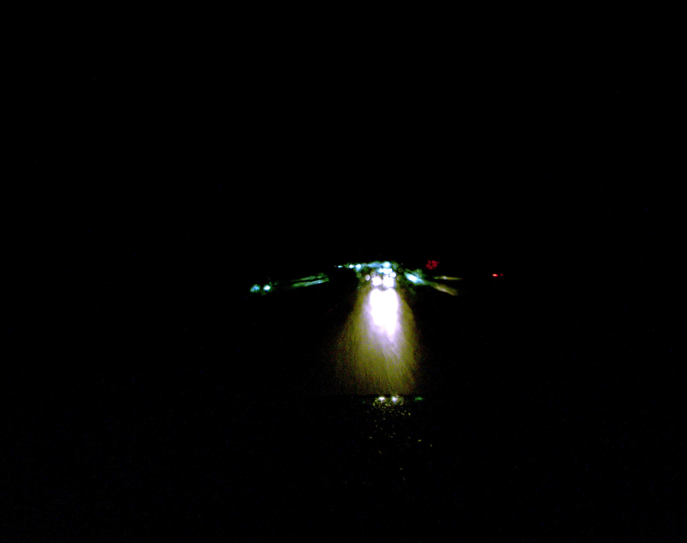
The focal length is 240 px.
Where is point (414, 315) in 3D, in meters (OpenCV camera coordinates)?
(2.54, 1.50, 8.84)

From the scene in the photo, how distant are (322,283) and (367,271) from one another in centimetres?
3622

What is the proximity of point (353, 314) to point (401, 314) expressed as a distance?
1864 millimetres

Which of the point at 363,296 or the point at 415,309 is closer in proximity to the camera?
the point at 415,309

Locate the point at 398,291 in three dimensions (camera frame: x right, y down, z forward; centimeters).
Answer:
(391, 126, 1749)

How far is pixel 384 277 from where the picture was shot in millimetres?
22263

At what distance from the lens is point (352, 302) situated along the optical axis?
1246cm

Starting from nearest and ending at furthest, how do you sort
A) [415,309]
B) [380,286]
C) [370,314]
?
[370,314] < [415,309] < [380,286]

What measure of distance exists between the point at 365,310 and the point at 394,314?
135 centimetres

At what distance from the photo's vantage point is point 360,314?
9.21m

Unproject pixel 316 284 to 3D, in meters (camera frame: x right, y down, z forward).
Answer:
(-2.93, 1.08, 24.59)

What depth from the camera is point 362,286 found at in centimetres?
2325

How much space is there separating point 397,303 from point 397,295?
3.78 m

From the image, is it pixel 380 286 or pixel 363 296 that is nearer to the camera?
pixel 363 296

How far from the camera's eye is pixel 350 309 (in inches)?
411

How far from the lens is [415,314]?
29.6ft

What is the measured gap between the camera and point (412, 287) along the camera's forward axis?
2006 cm

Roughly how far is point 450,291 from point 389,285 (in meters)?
11.3

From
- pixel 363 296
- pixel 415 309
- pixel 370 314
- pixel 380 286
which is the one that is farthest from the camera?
pixel 380 286

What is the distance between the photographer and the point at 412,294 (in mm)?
15834

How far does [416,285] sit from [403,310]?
1245 cm

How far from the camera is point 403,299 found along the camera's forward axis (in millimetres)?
13266
